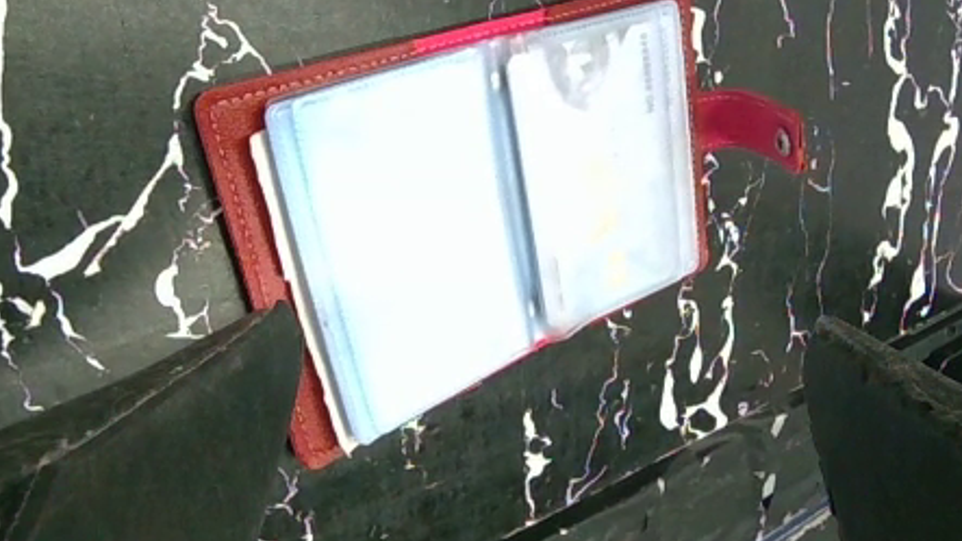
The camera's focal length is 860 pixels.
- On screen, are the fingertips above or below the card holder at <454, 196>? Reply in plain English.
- The fingertips appear below the card holder at <454, 196> in the frame.
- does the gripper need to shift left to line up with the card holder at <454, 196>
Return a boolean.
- true
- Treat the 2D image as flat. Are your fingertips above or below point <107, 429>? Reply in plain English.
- In the 2D image, the fingertips are above point <107, 429>.
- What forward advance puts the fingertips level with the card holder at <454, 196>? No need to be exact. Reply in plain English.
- The forward distance from the fingertips along the gripper's pointing direction to the card holder at <454, 196> is 7 cm.
